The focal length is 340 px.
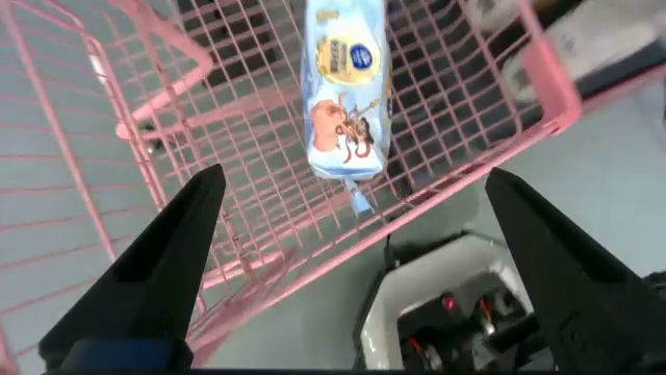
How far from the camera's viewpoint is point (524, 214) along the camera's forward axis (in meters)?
0.10

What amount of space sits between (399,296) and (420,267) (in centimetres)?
8.0

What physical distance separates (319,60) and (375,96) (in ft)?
0.19

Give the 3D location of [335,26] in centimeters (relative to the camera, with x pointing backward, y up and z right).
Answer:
(-30.3, 14.9, 0.3)

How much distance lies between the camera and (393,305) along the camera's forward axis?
29.05 inches

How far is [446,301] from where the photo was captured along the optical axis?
2.526ft

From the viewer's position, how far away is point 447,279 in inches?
30.00

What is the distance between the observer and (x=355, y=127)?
29.5 centimetres

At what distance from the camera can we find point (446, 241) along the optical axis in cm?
83.3

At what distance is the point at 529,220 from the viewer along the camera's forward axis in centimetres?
9.8

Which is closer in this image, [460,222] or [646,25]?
[646,25]

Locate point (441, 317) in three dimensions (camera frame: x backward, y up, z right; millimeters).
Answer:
(-779, -278, 250)

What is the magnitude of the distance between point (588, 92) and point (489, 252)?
0.38 m

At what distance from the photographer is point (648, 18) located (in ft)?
1.22

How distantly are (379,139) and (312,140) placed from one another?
0.06 metres

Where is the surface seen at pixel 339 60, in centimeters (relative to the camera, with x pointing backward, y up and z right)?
(-30.1, 11.8, 0.7)

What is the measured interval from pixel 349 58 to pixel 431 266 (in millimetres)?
572

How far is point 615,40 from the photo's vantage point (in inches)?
14.27

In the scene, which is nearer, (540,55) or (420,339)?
(540,55)

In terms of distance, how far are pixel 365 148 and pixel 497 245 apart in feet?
2.02
